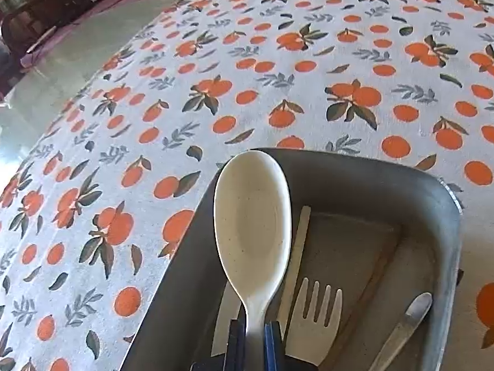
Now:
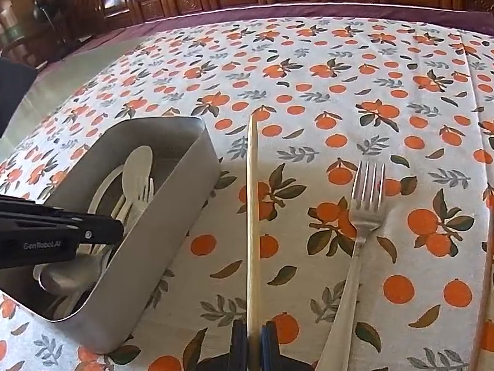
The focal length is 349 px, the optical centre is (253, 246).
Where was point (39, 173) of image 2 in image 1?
[73, 207]
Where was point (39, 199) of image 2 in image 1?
[84, 262]
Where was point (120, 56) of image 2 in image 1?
[158, 14]
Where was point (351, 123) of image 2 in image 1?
out of view
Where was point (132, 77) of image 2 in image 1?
[189, 44]
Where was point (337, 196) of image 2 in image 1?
out of view
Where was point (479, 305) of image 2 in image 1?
out of view
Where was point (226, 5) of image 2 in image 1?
out of view
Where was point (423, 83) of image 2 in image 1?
out of view
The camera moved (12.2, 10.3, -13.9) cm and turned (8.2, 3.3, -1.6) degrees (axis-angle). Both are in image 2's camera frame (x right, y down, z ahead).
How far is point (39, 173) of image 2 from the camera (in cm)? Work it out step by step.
In image 1: (73, 207)
Lens distortion: too large to triangulate
Estimated depth: about 42.0 cm
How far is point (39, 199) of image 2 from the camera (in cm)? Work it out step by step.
In image 1: (84, 262)
Lens distortion: too large to triangulate
Estimated depth: about 37.7 cm
